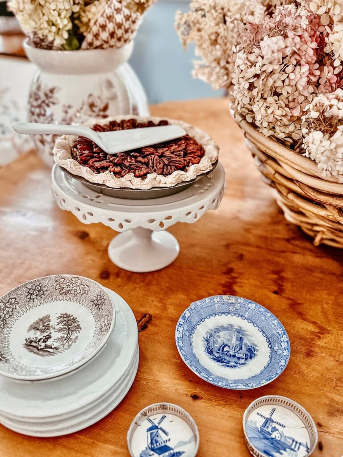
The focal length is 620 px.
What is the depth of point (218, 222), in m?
1.13
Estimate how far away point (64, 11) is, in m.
1.02
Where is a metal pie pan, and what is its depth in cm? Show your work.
Pixel: (138, 192)
Edges: (64, 172), (216, 166)
Span in pixels = sqrt((216 - 64)**2 + (172 - 166)**2) = 152 px
True span ~ 22.1 cm
Depth = focal length * true span / span in pixels = 620 * 22.1 / 152 = 90.1 cm
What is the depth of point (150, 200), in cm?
91.1
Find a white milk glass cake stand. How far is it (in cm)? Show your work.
Pixel: (140, 218)
Edges: (59, 205), (215, 208)
Span in pixels = sqrt((215 - 59)**2 + (208 - 205)**2) = 156 px
True span ~ 23.2 cm
Depth = focal length * true span / span in pixels = 620 * 23.2 / 156 = 92.2 cm
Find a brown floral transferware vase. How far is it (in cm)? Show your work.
Pixel: (81, 89)
Edges: (28, 103), (135, 75)
Span in pixels = sqrt((135 - 28)**2 + (103 - 75)**2) = 111 px
True span ~ 20.1 cm
Depth = focal length * true span / span in pixels = 620 * 20.1 / 111 = 112.3 cm
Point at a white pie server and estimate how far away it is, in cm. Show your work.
Pixel: (106, 137)
Edges: (13, 129), (185, 134)
Span in pixels = sqrt((185 - 13)**2 + (134 - 129)**2) = 172 px
True span ~ 26.3 cm
Depth = focal length * true span / span in pixels = 620 * 26.3 / 172 = 94.8 cm
